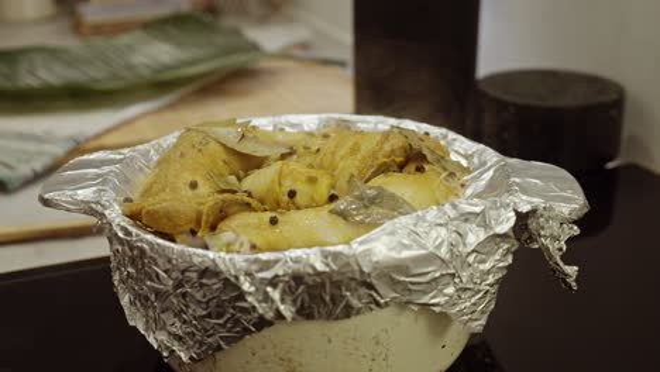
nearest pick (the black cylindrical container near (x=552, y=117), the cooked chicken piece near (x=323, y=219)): The cooked chicken piece.
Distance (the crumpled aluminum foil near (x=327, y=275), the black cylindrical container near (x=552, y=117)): 441 millimetres.
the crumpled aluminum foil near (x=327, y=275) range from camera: 656 millimetres.
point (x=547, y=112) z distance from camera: 1045 millimetres.
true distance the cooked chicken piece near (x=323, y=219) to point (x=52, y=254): 373 millimetres.
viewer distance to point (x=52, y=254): 1002 millimetres.
